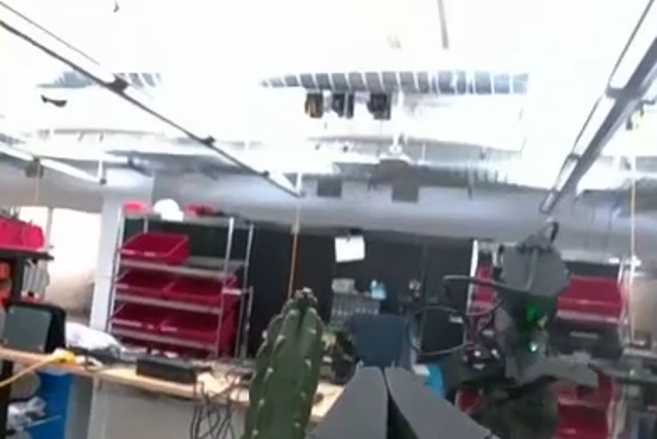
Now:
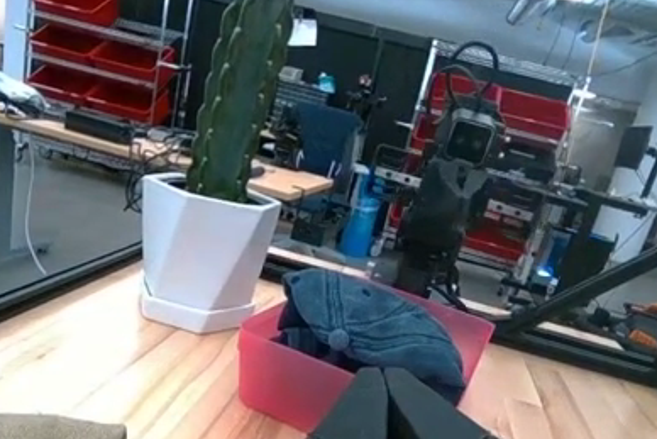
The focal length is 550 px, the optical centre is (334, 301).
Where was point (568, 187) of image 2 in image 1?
[640, 361]
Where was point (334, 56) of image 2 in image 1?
[383, 264]
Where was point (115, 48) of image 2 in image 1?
[186, 282]
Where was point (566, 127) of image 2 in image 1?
[623, 304]
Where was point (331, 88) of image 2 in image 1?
[382, 295]
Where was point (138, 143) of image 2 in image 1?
[201, 381]
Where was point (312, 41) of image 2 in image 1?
[360, 255]
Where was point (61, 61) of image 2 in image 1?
[140, 299]
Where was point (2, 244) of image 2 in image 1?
out of view
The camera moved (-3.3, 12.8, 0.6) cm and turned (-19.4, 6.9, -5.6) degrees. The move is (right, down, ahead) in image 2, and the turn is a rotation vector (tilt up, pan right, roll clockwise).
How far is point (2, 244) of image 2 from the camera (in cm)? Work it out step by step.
Same point in image 1: out of view, so can't triangulate
Depth by eye ≈ 274.4 cm
